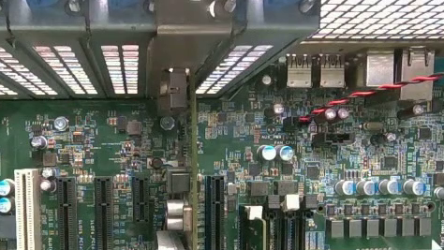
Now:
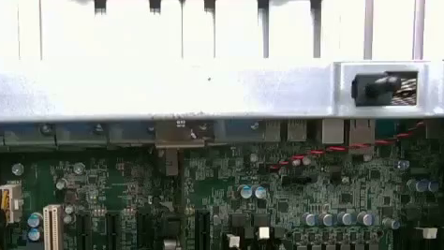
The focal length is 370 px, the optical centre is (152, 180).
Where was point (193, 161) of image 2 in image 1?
[202, 115]
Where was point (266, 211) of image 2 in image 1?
[292, 177]
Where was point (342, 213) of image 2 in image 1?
[385, 181]
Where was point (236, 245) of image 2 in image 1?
[258, 217]
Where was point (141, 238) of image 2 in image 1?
[139, 209]
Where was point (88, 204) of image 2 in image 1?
[72, 168]
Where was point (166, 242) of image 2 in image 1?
[170, 205]
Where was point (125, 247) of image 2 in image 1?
[119, 222]
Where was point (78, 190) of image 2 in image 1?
[60, 151]
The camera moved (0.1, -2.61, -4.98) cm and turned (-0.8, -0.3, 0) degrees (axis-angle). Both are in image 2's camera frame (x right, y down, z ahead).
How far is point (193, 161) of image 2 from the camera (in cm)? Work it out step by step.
In image 1: (202, 115)
Lens distortion: small
Without the rotation = (202, 115) rotated by (0.8, 0.3, 0) degrees = (204, 110)
Disparity in y = 110 - 161 = -51 px
Pixels from centre = 110 - 180 = -70 px
Depth = (focal length * move down - pixels from centre * move ahead) / disparity = (370 * (-2.61) - (-70) * (-4.98)) / (-51) = (-965.7 - 348.6) / (-51) = -1314.3 / (-51) = 25.8 cm
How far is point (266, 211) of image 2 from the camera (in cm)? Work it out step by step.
In image 1: (292, 177)
Lens distortion: small
Without the rotation = (292, 177) rotated by (0.8, 0.3, 0) degrees = (294, 172)
Disparity in y = 172 - 211 = -39 px
Pixels from centre = 172 - 180 = -8 px
Depth = (focal length * move down - pixels from centre * move ahead) / disparity = (370 * (-2.61) - (-8) * (-4.98)) / (-39) = (-965.7 - 39.84) / (-39) = -1005.54 / (-39) = 25.8 cm
